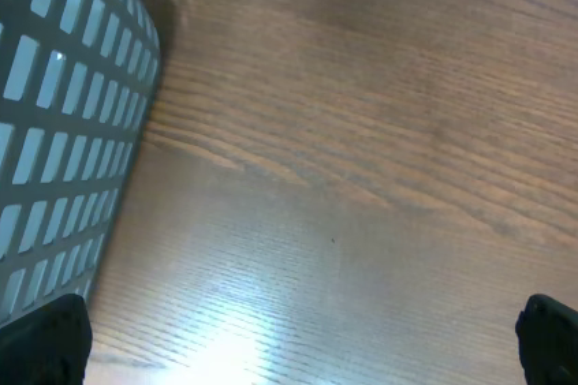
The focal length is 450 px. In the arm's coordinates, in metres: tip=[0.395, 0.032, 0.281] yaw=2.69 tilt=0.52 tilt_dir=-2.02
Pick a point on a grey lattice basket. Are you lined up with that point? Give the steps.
Grey lattice basket: pixel (10, 45)
Going straight down, the gripper lands at: (297, 225)
Error right in the picture ≈ -0.113 m
Error up in the picture ≈ 0.083 m
Picture right, in the arm's axes = (cos(yaw), sin(yaw)) = (cos(2.69), sin(2.69)) = (-0.900, 0.436)
Picture up, in the arm's axes = (-sin(yaw), cos(yaw)) = (-0.436, -0.900)
Move = error right × picture right + error up × picture up = -0.113 × (-0.900, 0.436) + 0.083 × (-0.436, -0.900) = (0.066, -0.124) m
New position = tip + move = (0.395, 0.032) + (0.066, -0.124) = (0.461, -0.092) m
Length of the move = √(0.066² + (-0.124)²) = 0.140 m
Lined up (within 0.02 m)? 0.140 ≥ 0.02, so no
